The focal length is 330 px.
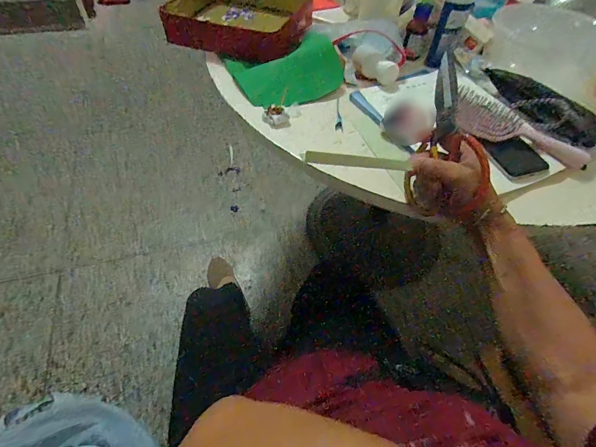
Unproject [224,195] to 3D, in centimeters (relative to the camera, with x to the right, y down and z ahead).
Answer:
(-30.5, -11.6, 138.9)

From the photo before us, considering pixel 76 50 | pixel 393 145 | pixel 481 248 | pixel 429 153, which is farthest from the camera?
pixel 76 50

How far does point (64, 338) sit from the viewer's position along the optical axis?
98.1 centimetres

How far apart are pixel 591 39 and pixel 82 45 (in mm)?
1630

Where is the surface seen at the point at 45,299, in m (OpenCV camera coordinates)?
(-0.788, 0.239, 1.042)

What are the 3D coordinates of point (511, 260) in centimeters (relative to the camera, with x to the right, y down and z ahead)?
(24.6, 4.2, 38.5)

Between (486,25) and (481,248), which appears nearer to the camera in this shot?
(481,248)

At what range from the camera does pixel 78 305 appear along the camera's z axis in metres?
1.056

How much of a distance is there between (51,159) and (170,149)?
0.431 meters

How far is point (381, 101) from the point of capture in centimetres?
58.1

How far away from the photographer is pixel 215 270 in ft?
3.748

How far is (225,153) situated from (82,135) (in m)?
0.558

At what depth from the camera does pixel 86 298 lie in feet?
3.517

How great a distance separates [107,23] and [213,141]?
23.43 inches

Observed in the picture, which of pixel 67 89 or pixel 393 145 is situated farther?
pixel 67 89

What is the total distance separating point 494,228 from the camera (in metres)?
0.394

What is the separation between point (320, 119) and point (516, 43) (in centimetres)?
72.1

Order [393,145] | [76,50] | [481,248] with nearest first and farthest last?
1. [481,248]
2. [393,145]
3. [76,50]

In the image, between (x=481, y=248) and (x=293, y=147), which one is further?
(x=293, y=147)

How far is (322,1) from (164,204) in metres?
0.921

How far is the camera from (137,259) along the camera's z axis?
118.6 centimetres

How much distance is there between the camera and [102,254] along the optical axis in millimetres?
1173

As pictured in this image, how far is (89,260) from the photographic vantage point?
115.0cm
